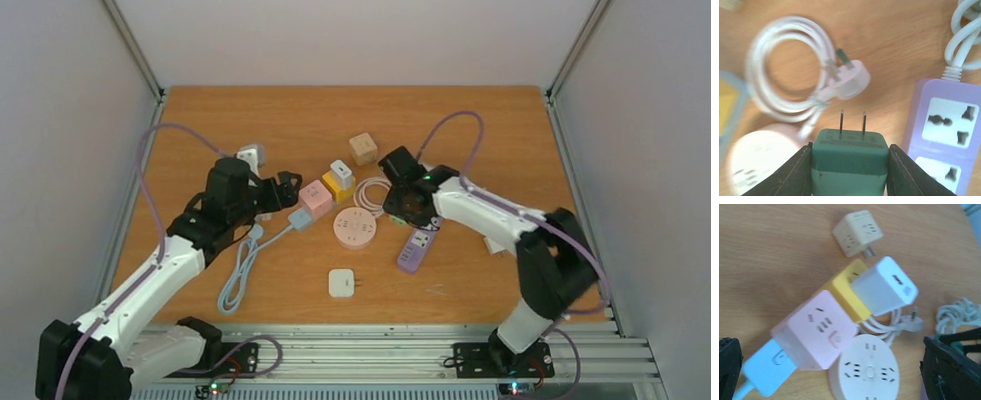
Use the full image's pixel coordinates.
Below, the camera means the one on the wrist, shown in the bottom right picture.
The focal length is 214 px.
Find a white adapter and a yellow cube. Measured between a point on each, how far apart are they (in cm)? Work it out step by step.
White adapter: pixel (885, 285), depth ≈ 20.8 cm
Yellow cube: pixel (844, 285), depth ≈ 24.1 cm
Offset in the image plane ≈ 3.7 cm
Depth offset = 24.1 − 20.8 = 3.3 cm
Straight-line distance = √(offset in the image plane² + depth offset²) = √(3.7² + 3.3²) = 5.0 cm
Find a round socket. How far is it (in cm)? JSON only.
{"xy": [868, 378], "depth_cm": 27.5}
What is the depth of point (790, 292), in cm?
30.1
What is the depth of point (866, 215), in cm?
36.0
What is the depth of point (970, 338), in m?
0.25
